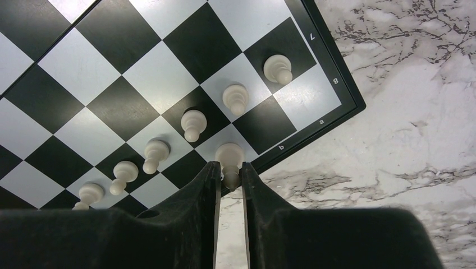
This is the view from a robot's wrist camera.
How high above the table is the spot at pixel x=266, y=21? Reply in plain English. Measured up from the table, the spot at pixel x=266, y=21 is at 1.7 cm.
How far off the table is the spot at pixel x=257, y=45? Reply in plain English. Measured up from the table, the spot at pixel x=257, y=45 is at 1.6 cm.
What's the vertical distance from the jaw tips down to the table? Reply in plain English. To bring its tips level with the table, the hand must descend 3.7 cm.
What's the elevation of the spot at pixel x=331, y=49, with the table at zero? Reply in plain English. Measured up from the table, the spot at pixel x=331, y=49 is at 1.6 cm.
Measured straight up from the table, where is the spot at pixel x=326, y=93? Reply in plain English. Relative to the table, the height of the spot at pixel x=326, y=93 is 1.7 cm.
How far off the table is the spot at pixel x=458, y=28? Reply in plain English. Relative to the table, the height of the spot at pixel x=458, y=28 is 0.0 cm.
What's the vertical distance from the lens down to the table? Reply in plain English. The camera is 16.0 cm above the table.
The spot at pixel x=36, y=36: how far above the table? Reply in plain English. Relative to the table, the height of the spot at pixel x=36, y=36 is 1.7 cm.
